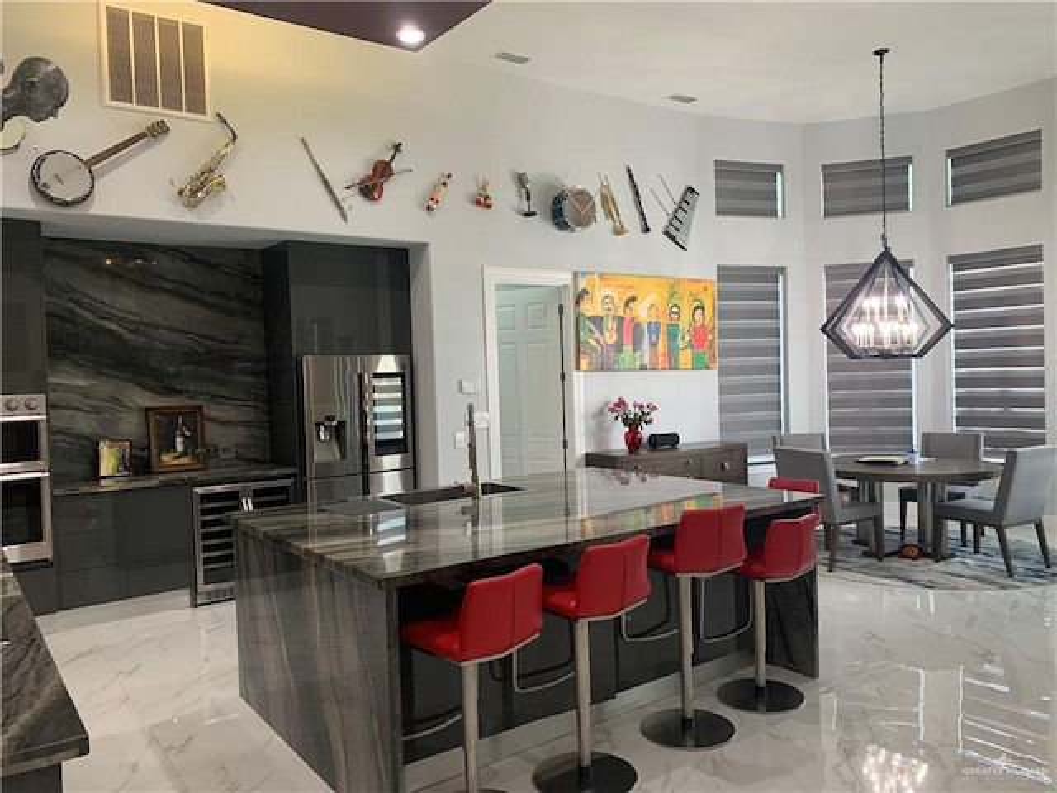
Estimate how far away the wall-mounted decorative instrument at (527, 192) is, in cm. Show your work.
Opposite edges: (523, 171), (529, 218)
True size: about 37.1 cm
Size in the image = sqrt((529 - 523)^2 + (218 - 171)^2) = 47 px
Focal length: about 830 px
Depth = focal length * true size / size in the image = 830 * 37.1 / 47 = 655.2 cm
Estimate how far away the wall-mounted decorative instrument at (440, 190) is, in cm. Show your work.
Opposite edges: (450, 172), (427, 212)
True size: about 33.8 cm
Size in the image = sqrt((450 - 427)^2 + (212 - 172)^2) = 46 px
Depth = focal length * true size / size in the image = 830 * 33.8 / 46 = 609.9 cm
